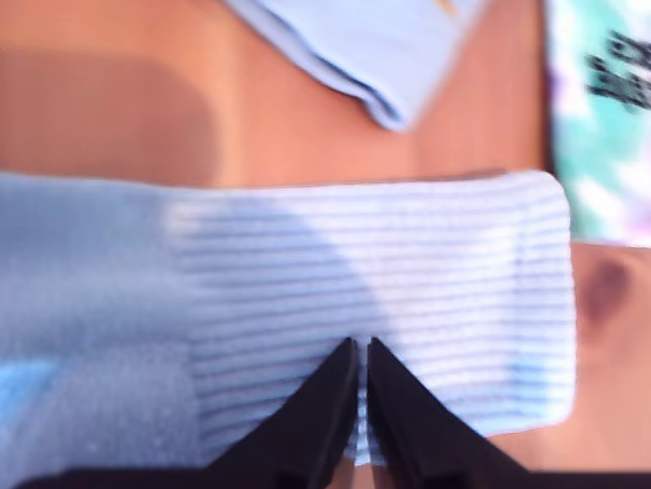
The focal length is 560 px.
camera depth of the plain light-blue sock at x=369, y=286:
13 cm
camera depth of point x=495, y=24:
16 cm
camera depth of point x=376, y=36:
13 cm
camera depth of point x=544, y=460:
15 cm
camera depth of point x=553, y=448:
16 cm
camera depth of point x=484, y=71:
15 cm
